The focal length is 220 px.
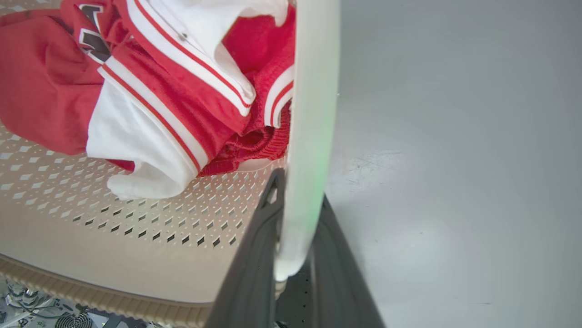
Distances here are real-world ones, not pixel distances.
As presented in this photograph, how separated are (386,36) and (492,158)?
0.572 ft

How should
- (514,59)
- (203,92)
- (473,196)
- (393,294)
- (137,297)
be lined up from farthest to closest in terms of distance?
1. (393,294)
2. (473,196)
3. (514,59)
4. (203,92)
5. (137,297)

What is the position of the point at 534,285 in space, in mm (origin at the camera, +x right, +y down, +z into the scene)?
(358, 183, 301)

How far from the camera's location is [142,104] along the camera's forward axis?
15.6 cm

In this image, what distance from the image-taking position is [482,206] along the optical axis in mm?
262

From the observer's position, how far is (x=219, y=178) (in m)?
0.22

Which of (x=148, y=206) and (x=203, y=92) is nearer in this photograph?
(x=203, y=92)

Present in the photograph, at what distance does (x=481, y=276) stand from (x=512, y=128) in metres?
0.23

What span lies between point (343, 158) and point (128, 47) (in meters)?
0.22

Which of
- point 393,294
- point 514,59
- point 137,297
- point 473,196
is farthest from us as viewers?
point 393,294

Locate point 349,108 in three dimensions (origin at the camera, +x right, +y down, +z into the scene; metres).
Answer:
(0.064, -0.056, 0.238)

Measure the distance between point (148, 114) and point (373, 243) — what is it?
0.31 m

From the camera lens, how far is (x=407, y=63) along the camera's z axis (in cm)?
20.9

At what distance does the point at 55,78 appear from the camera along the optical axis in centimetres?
16.6

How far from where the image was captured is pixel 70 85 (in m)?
0.17

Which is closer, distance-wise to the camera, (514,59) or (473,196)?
(514,59)

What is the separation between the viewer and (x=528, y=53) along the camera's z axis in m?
0.19

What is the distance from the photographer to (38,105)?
174 millimetres

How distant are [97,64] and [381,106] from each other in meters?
0.25

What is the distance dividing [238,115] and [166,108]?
2.00 inches

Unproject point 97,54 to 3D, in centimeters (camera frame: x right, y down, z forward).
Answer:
(-14.7, -8.1, 16.6)

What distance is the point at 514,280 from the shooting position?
0.30 metres
